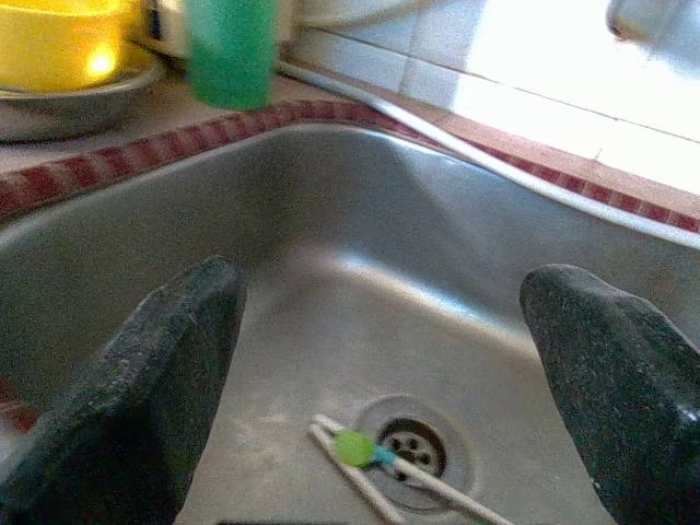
What's the camera depth reading for the surface at <251, 482>?
A: 0.091 m B: 0.157 m C: 0.272 m D: 0.052 m
C
Determine whether the surface at <497, 457> or the surface at <95, 187> is closer to the camera.
A: the surface at <95, 187> B: the surface at <497, 457>
A
Say which is more distant from the camera: the surface at <203, 283> or the surface at <512, 207>.
A: the surface at <203, 283> B: the surface at <512, 207>
B
Find the distance between the surface at <278, 403> and the camera.
A: 0.318 m B: 0.187 m
A
Let me know the depth of the surface at <578, 430>.
A: 0.079 m B: 0.629 m C: 0.315 m D: 0.158 m
A
What's the length of the vector from the surface at <278, 403> to the surface at <512, 207>?
A: 0.232 m B: 0.136 m
A
